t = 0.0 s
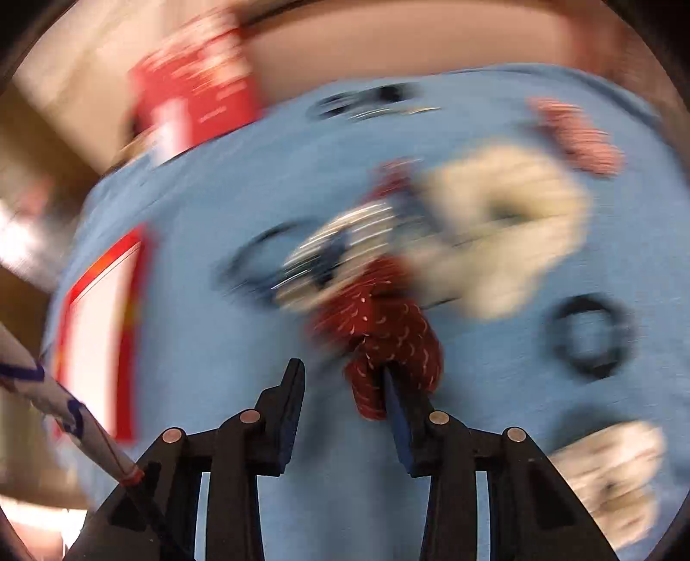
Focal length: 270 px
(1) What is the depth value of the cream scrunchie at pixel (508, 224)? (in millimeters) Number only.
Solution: 122
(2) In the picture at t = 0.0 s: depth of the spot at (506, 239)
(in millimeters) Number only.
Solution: 118
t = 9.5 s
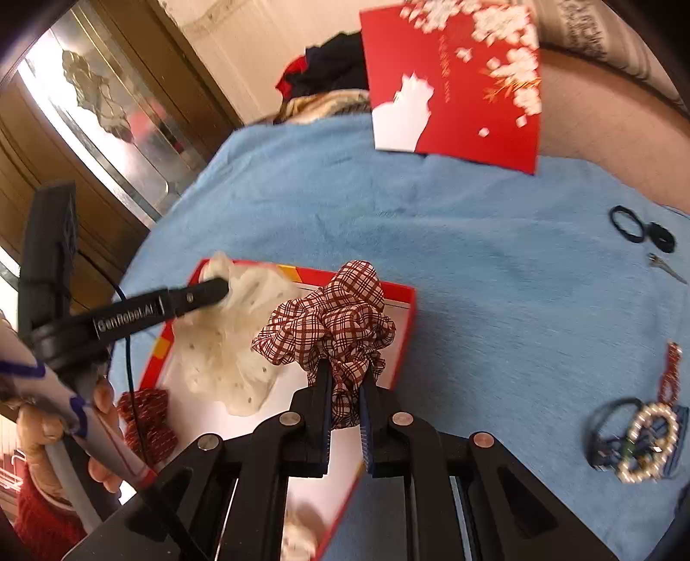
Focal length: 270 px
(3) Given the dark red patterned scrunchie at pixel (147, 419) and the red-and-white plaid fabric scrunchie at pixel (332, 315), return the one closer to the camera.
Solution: red-and-white plaid fabric scrunchie
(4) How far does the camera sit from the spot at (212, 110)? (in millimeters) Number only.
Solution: 754
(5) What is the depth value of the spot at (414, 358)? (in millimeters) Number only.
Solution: 190
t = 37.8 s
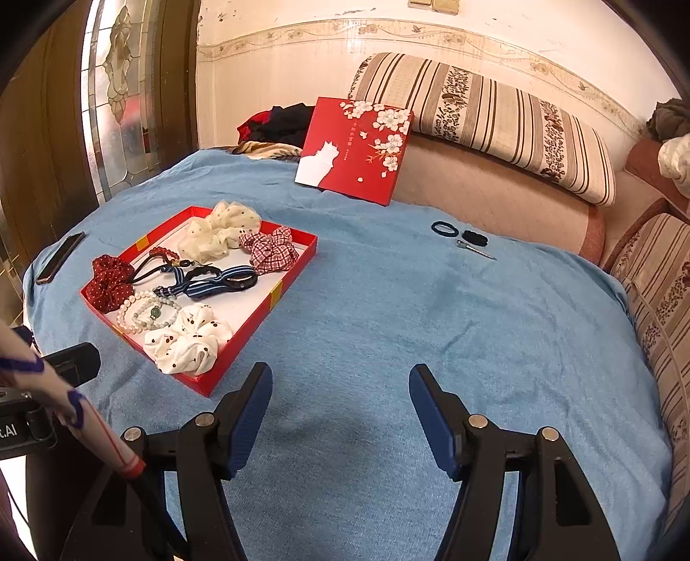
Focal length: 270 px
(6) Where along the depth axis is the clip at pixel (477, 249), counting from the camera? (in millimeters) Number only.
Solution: 447
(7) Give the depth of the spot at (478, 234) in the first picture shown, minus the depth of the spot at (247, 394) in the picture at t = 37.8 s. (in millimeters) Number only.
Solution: 34
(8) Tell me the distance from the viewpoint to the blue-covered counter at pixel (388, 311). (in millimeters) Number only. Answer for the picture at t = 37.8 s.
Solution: 314
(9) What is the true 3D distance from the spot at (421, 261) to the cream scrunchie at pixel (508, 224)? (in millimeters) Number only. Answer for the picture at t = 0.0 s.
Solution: 58
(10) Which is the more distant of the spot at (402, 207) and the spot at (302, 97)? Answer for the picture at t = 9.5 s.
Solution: spot at (302, 97)
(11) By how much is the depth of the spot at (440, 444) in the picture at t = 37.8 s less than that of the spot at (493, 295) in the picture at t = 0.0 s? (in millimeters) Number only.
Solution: 43
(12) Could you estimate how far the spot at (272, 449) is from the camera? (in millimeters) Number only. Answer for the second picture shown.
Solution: 63
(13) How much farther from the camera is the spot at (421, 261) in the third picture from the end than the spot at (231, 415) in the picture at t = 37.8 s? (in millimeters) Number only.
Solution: 51
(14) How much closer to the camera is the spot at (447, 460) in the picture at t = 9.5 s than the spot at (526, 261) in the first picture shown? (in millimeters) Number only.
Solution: 51
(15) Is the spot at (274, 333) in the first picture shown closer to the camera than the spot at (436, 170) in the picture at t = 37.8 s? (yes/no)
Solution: Yes.
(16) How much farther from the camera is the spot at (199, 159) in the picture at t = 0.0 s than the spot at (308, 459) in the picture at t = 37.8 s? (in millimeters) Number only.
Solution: 137
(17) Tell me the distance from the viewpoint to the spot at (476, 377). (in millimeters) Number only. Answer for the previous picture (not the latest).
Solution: 165
